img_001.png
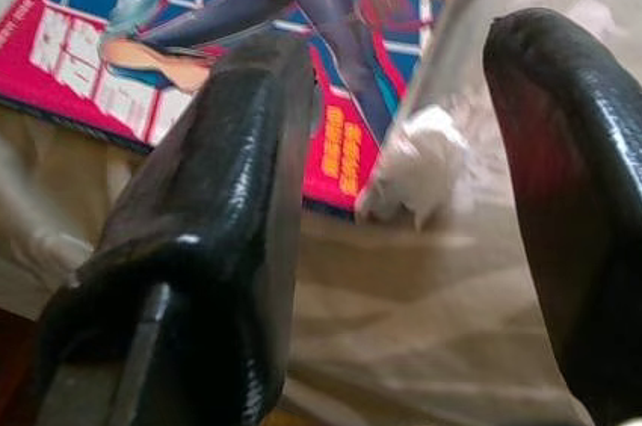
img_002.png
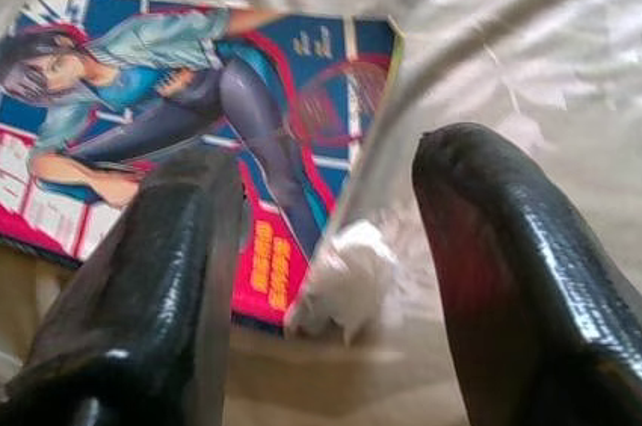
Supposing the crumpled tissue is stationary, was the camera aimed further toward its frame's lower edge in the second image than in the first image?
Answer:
no
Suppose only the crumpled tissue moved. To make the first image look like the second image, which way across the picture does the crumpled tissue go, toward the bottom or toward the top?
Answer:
toward the bottom
